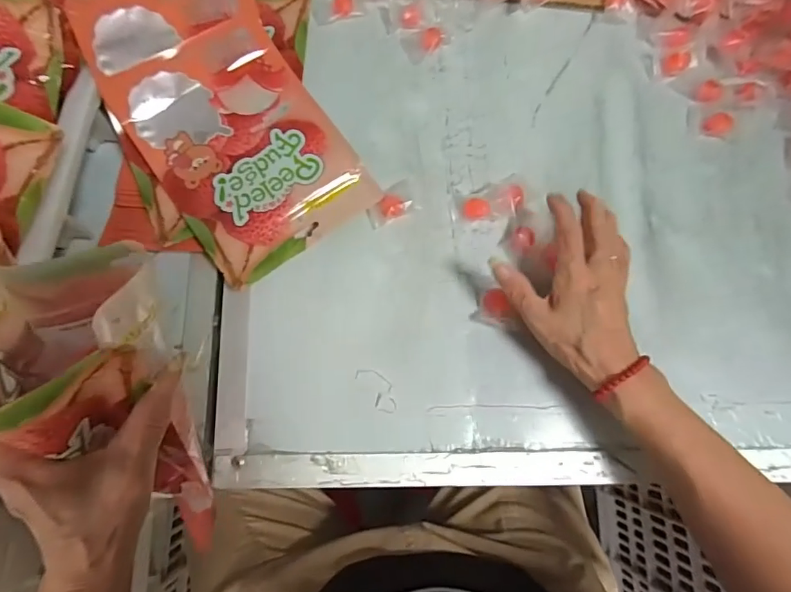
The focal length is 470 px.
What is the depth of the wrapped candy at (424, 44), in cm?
46.9
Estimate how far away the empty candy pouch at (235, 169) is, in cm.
41.5
